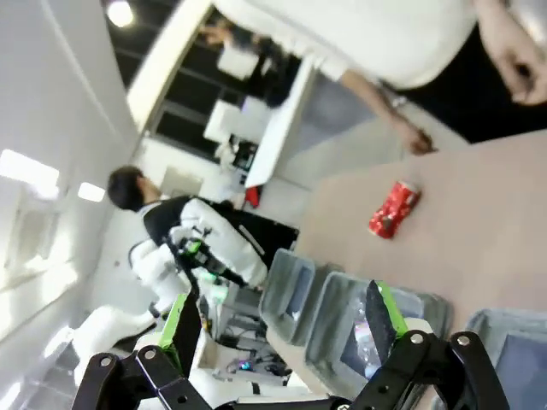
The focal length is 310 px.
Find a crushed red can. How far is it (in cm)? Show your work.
Pixel: (402, 201)
Opposite edges: (376, 235), (412, 184)
Span in the image = sqrt((412 - 376)^2 + (235 - 184)^2) = 62 px
Real span ≈ 12.6 cm
Depth = focal length * real span / span in the image = 310 * 12.6 / 62 = 63.0 cm
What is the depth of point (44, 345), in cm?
295.2
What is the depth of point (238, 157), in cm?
434.6
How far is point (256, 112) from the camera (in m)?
4.258
